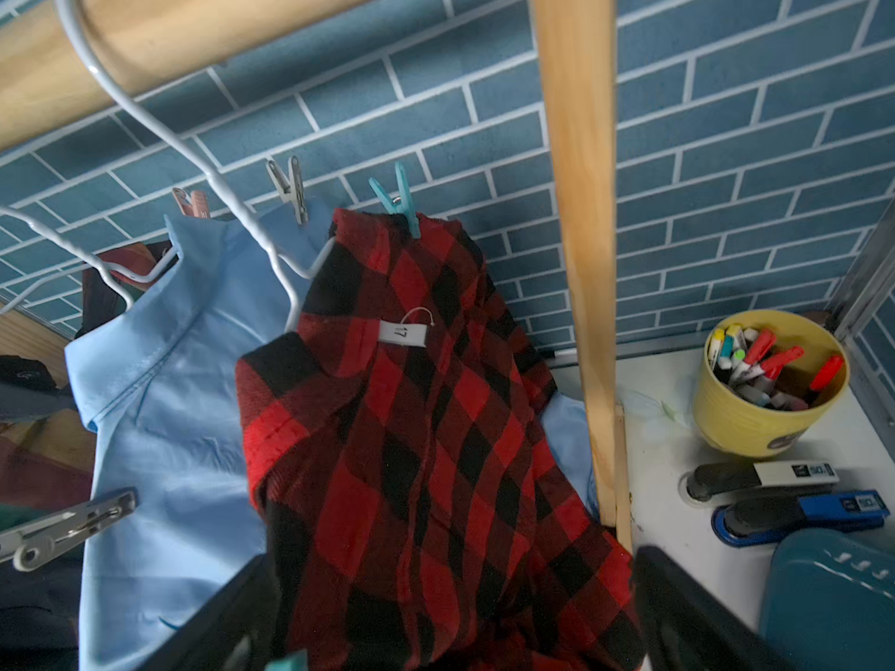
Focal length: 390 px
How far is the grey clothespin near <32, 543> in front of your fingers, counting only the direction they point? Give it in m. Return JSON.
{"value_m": 0.054}

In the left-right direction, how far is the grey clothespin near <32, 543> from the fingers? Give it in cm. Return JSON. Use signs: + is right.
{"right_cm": -18.6}

